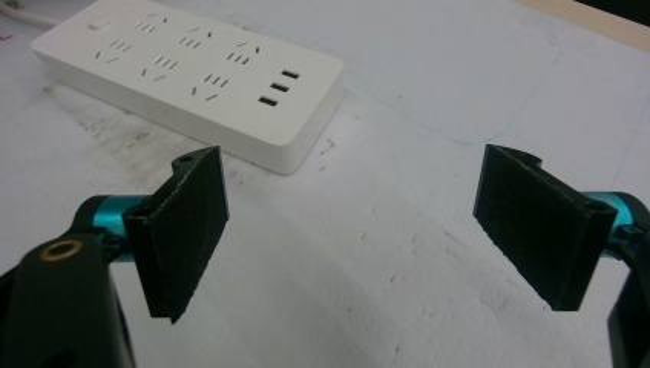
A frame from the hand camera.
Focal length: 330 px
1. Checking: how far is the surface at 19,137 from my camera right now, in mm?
228 mm
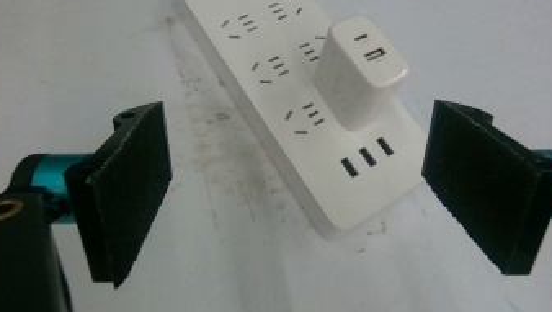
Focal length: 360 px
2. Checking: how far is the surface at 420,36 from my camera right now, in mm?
299 mm
